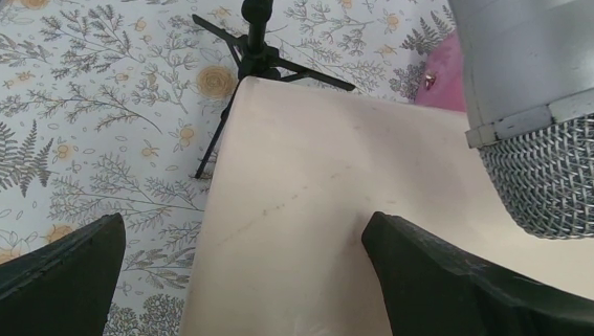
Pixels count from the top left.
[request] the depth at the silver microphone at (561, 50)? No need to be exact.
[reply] 110 millimetres.
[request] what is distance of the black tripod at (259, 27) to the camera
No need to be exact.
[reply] 360 millimetres.
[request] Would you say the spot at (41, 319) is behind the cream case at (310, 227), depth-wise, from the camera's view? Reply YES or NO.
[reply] NO.
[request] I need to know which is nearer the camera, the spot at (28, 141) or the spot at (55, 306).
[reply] The spot at (55, 306).
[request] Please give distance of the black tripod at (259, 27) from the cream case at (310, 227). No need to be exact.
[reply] 248 millimetres.
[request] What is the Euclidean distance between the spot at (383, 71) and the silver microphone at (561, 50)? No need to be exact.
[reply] 397 millimetres.
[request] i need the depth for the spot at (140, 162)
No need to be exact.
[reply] 411 millimetres.
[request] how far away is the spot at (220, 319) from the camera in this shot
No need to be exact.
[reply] 138 millimetres.
